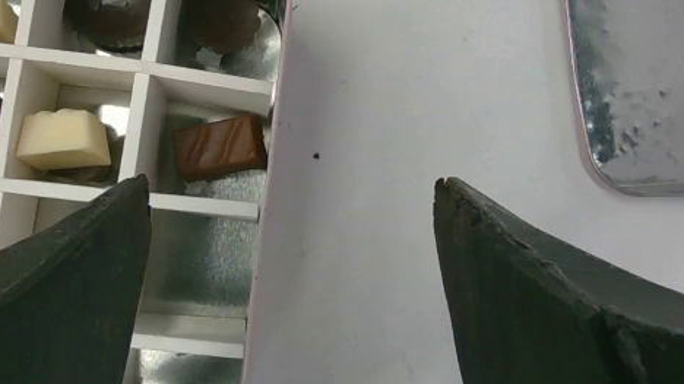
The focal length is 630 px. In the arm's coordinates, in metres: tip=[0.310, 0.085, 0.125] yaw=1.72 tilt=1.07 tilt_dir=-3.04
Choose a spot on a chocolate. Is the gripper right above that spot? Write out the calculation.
Chocolate: pixel (219, 146)
Spot straight below the gripper: (273, 201)
Error right in the image ≈ -0.019 m
Error up in the image ≈ 0.022 m
Image right, in the arm's axes = (cos(yaw), sin(yaw)) = (cos(1.72), sin(1.72)) = (-0.149, 0.989)
Image up, in the arm's axes = (-sin(yaw), cos(yaw)) = (-0.989, -0.149)
Move = error right * image right + error up * image up = -0.019 * (-0.149, 0.989) + 0.022 * (-0.989, -0.149) = (-0.019, -0.022) m
Goal = tip + move = (0.310, 0.085) + (-0.019, -0.022) = (0.291, 0.063) m
Distance to move = sqrt((-0.019)^2 + (-0.022)^2) = 0.029 m
Lined up (within 0.02 m)? 0.029 >= 0.02, so no
